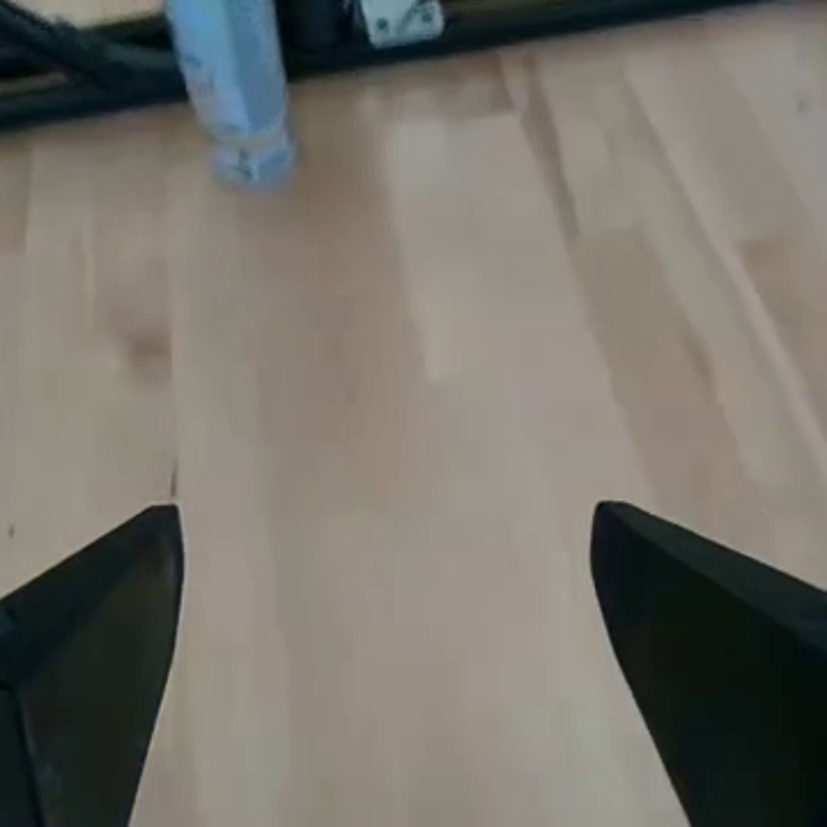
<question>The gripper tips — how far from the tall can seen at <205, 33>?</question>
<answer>Roughly 13.7 inches.</answer>
